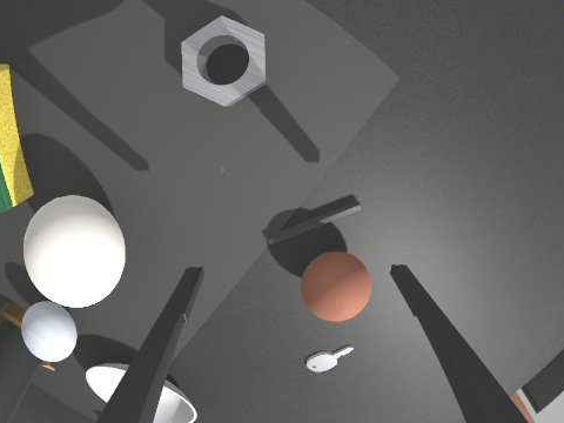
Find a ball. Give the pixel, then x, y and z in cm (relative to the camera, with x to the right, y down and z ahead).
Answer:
(336, 286), at (2.9, 3.9, 13.8)

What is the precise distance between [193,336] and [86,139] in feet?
0.56

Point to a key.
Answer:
(326,360)

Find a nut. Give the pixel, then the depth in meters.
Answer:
[216, 39], 0.108 meters

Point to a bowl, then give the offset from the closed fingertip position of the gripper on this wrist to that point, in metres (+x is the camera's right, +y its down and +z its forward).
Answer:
[168, 401], offset (-0.138, 0.192, 0.122)

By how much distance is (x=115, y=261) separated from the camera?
5.00 inches

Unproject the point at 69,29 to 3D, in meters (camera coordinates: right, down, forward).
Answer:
(-0.133, -0.114, 0.106)

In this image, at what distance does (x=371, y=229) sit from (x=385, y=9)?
0.14m

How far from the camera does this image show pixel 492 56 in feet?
0.41

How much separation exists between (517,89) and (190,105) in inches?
8.83

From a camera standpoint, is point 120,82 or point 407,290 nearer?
point 407,290

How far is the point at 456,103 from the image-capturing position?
0.451 feet

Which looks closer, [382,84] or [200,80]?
[200,80]

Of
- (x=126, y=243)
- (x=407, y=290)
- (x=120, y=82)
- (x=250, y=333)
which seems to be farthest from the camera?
(x=250, y=333)

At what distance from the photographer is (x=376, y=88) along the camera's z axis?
134 millimetres

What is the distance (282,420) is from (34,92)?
412mm

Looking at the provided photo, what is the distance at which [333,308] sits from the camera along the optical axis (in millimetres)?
138

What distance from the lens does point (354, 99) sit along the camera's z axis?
0.14 metres

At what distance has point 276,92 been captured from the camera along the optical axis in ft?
0.44

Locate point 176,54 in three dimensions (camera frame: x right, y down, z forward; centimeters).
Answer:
(-5.6, -8.4, 12.2)

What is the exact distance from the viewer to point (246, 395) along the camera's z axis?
0.24 meters
